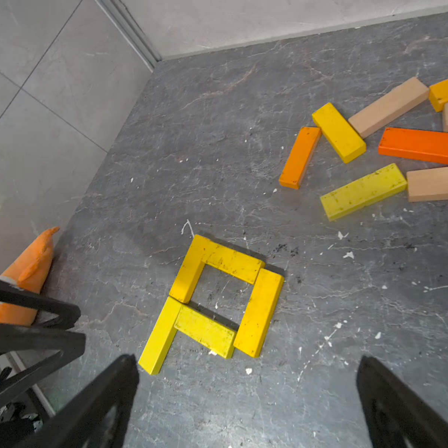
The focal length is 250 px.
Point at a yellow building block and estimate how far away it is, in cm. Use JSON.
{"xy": [342, 136], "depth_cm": 33.0}
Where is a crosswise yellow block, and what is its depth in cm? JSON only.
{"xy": [205, 330], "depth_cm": 31.3}
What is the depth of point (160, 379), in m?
0.329
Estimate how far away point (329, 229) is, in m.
0.307
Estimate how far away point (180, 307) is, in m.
0.340
